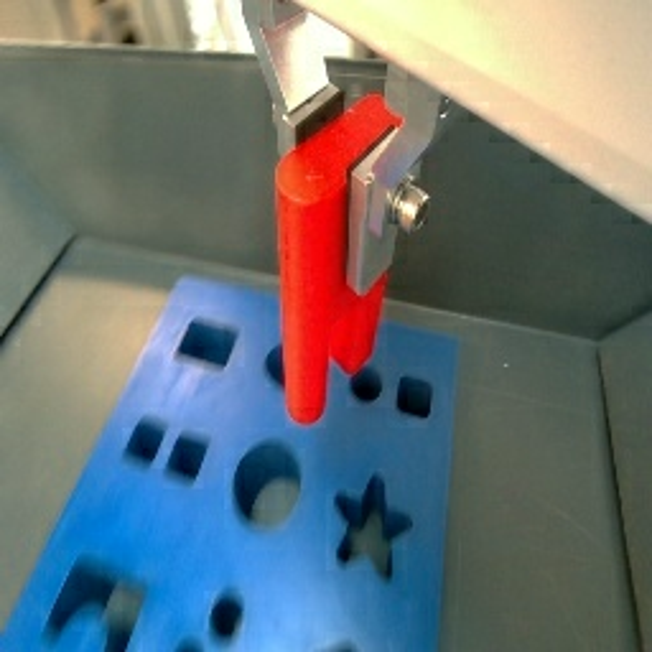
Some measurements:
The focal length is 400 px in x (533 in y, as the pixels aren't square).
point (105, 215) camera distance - 42 cm.
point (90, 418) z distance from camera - 34 cm.
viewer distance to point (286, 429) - 26 cm.
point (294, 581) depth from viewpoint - 22 cm.
